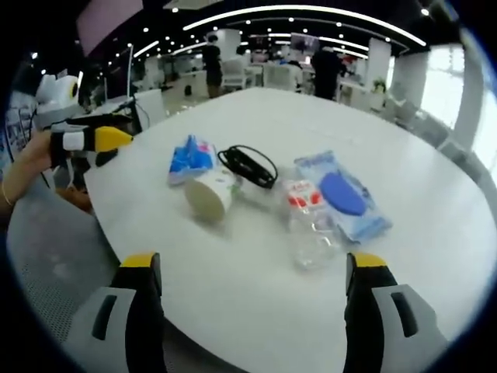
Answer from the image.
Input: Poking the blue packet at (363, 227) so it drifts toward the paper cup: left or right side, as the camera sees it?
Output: right
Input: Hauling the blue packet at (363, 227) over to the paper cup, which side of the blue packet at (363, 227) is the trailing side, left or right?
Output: right
